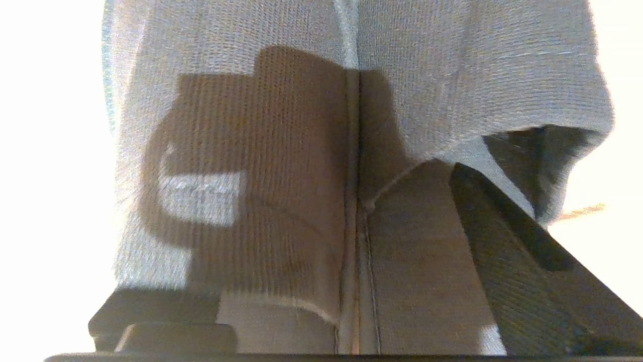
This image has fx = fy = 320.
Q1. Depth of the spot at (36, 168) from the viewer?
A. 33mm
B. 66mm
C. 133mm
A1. C. 133mm

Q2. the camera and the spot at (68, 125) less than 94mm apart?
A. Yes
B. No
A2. B. No

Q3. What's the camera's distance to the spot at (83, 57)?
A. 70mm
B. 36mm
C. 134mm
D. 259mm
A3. C. 134mm

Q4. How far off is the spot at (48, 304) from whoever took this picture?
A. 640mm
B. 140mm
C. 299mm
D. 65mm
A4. B. 140mm

